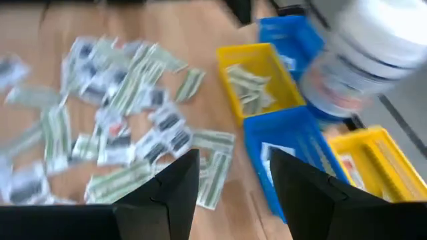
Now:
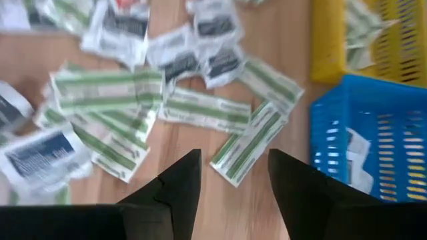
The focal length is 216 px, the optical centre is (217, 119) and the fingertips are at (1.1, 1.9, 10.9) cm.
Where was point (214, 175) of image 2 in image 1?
[198, 208]
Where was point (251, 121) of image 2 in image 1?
[209, 166]
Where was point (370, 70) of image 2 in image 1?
[275, 104]
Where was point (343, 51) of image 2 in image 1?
[239, 107]
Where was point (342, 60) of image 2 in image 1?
[240, 112]
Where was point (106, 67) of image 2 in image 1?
[114, 169]
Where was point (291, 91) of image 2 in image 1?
[227, 138]
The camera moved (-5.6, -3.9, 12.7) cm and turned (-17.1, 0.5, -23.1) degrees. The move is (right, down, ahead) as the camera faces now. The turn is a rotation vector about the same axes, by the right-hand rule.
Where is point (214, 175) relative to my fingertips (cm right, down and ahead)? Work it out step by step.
Match in image 1: (198, 208)
Lens distortion: small
With the camera's turn undone = (198, 208) rotated by (17.1, -0.5, 23.1) degrees = (179, 127)
Disparity in y = 127 − 175 = -48 px
Pixels from centre = 127 − 119 = 8 px
Depth = (focal length × move down − pixels from centre × move ahead) ÷ disparity = (216 × (-3.9) − 8 × 12.7) ÷ (-48) = (-842.4 − 101.6) ÷ (-48) = -944 ÷ (-48) = 19.7 cm
Right of the camera = (x − centre x) × depth ÷ focal length = (214 − 217) × 19.7 ÷ 216 = -0.3 cm
Down from the camera = (y − centre y) × depth ÷ focal length = (175 − 119) × 19.7 ÷ 216 = 5.1 cm
From the fingertips = (right, down, depth) − fingertips = (-0.3, 5.1, 19.7) − (1.1, 1.9, 10.9) = (-1.4, 3.2, 8.8) cm
Between the fingers? no
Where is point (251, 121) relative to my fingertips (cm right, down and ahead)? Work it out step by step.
Match in image 1: (209, 166)
Lens distortion: small
With the camera's turn undone = (209, 166) rotated by (17.1, -0.5, 23.1) degrees = (203, 95)
Disparity in x = 203 − 251 = -48 px
Pixels from centre = 203 − 217 = -14 px
Depth = (focal length × move right − pixels from centre × move ahead) ÷ disparity = (216 × (-5.6) − (-14) × 12.7) ÷ (-48) = (-1209.6 − (-177.8)) ÷ (-48) = -1031.8 ÷ (-48) = 21.5 cm
Right of the camera = (x − centre x) × depth ÷ focal length = (251 − 217) × 21.5 ÷ 216 = 3.4 cm
Down from the camera = (y − centre y) × depth ÷ focal length = (121 − 119) × 21.5 ÷ 216 = 0.2 cm
From the fingertips = (right, down, depth) − fingertips = (3.4, 0.2, 21.5) − (1.1, 1.9, 10.9) = (2.3, -1.7, 10.6) cm
Between the fingers? no
